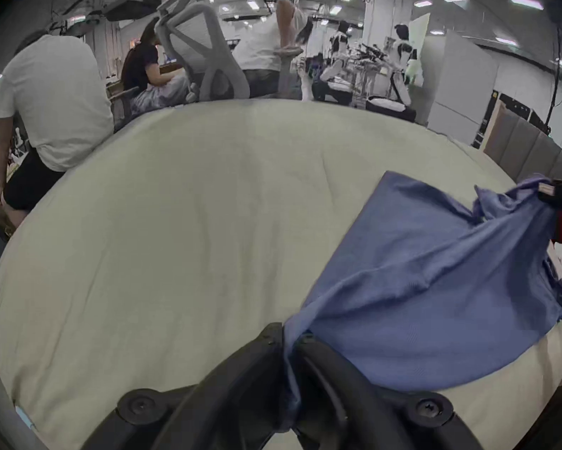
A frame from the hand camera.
which one is more distant the blue short-sleeved shirt at (423, 281) or the pale green bed cover at (183, 224)
pale green bed cover
Report the depth value at point (236, 167). Measure in metres. No need to be exact.
0.36
For this image, determine the depth of point (214, 268). Measure in metres. No need to be exact.
0.21
Estimate how far from the lens point (294, 288) is. Measure in metres. No need to be exact.
0.20
